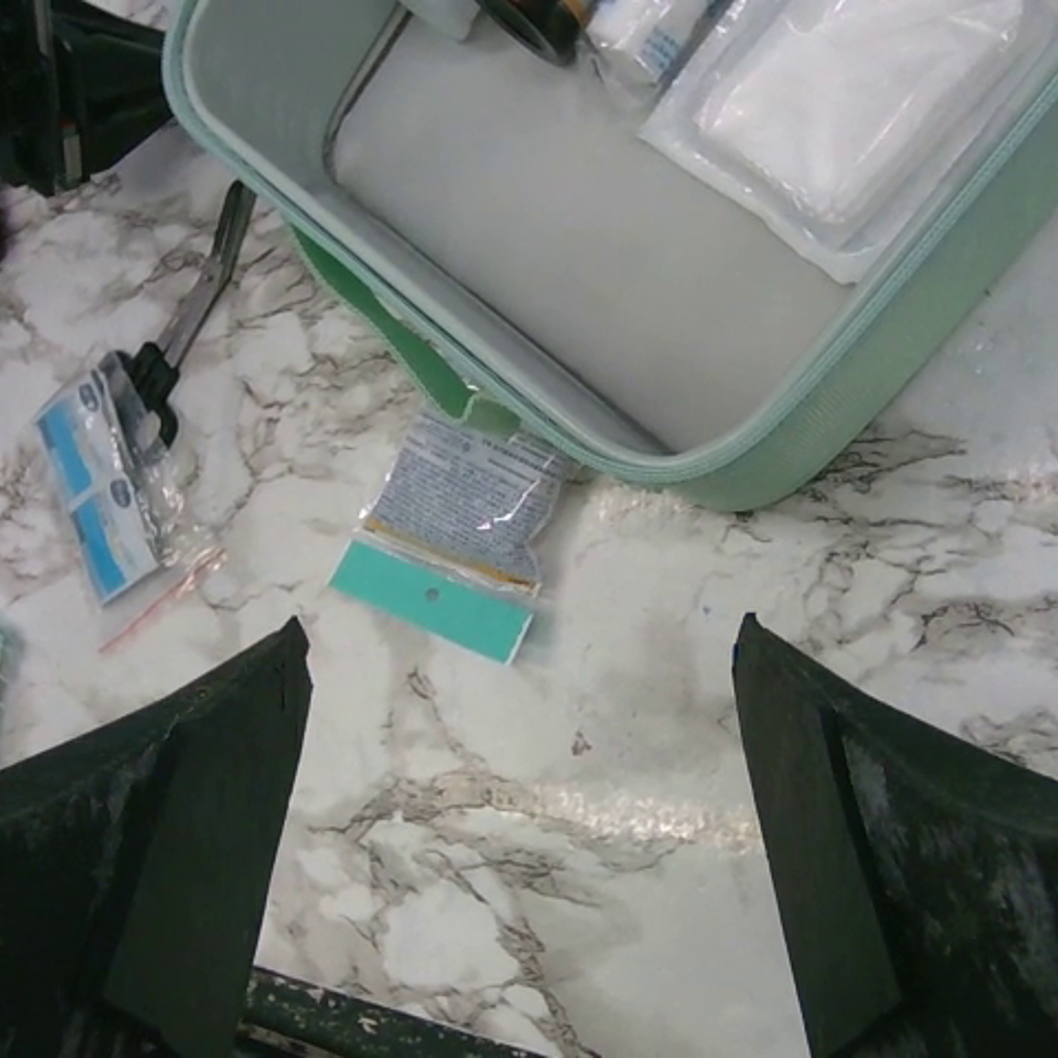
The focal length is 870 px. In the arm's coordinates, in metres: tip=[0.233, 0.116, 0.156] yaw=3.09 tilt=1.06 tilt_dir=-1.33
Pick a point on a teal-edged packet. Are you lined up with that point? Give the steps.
Teal-edged packet: at (439, 556)
Where the gripper would land if lowered straight down: (740, 640)
Error right in the picture ≈ -0.103 m
Error up in the picture ≈ 0.031 m
Picture right, in the arm's axes = (cos(yaw), sin(yaw)) = (cos(3.09), sin(3.09)) = (-0.999, 0.052)
Picture up, in the arm's axes = (-sin(yaw), cos(yaw)) = (-0.052, -0.999)
Move = error right × picture right + error up × picture up = -0.103 × (-0.999, 0.052) + 0.031 × (-0.052, -0.999) = (0.101, -0.036) m
Target = tip + move = (0.233, 0.116) + (0.101, -0.036) = (0.334, 0.080) m
Distance to move = √(0.101² + (-0.036)²) = 0.107 m
Lined up (within 0.02 m)? 0.107 ≥ 0.02, so no
